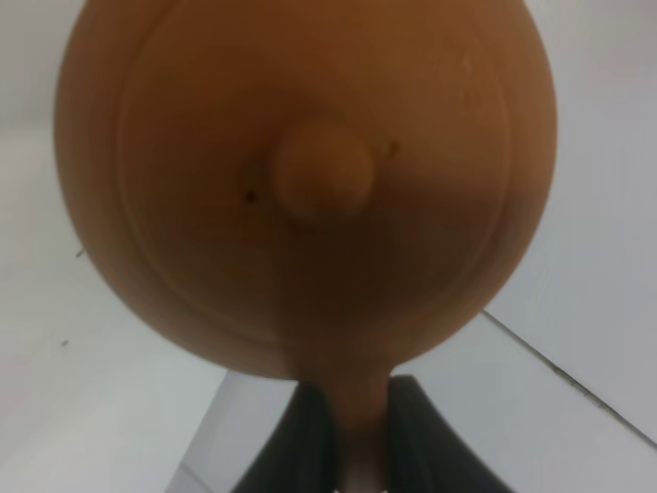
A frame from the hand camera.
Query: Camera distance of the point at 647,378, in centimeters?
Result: About 45.0 cm
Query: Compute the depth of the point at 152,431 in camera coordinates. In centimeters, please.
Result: About 43.1 cm
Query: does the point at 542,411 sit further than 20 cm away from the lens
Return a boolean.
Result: True
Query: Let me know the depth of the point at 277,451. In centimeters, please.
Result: About 9.0 cm
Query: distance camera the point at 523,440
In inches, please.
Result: About 20.0 in
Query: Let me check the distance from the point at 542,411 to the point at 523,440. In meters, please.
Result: About 0.033 m
